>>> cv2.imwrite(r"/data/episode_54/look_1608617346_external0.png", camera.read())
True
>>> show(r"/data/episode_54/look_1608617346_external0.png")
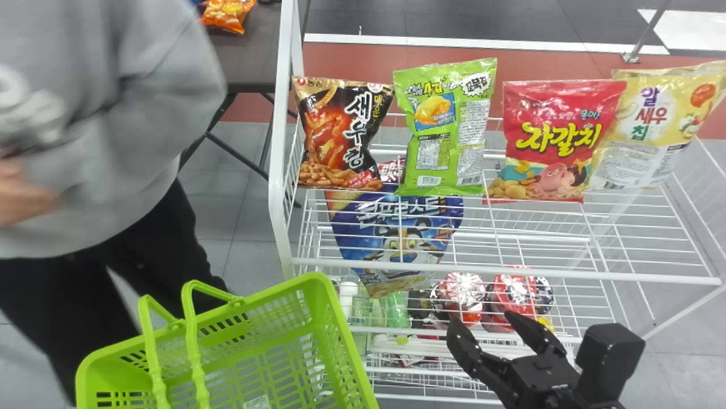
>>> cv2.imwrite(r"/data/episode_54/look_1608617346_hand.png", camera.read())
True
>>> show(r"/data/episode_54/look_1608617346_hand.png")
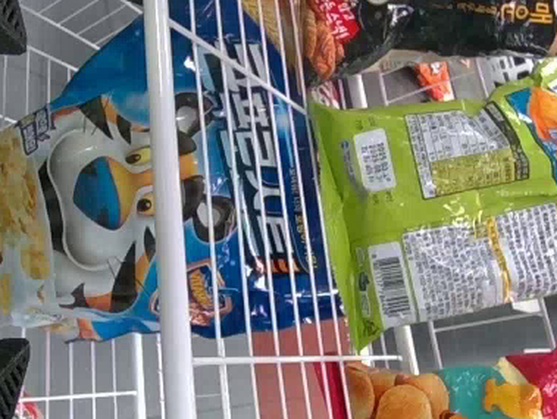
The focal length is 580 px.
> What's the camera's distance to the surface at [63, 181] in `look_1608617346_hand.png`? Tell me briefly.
Roughly 42.7 cm.
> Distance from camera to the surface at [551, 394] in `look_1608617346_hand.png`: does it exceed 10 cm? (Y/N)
Y
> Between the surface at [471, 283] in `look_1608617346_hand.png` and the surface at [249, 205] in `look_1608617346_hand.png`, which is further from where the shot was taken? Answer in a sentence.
I'd go with the surface at [249, 205] in `look_1608617346_hand.png`.
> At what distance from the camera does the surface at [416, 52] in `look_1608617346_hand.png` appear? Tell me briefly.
Somewhere near 42.9 cm.
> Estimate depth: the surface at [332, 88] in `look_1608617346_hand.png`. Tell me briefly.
Close to 47.4 cm.
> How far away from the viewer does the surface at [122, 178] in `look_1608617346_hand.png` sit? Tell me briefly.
Maybe 41.8 cm.
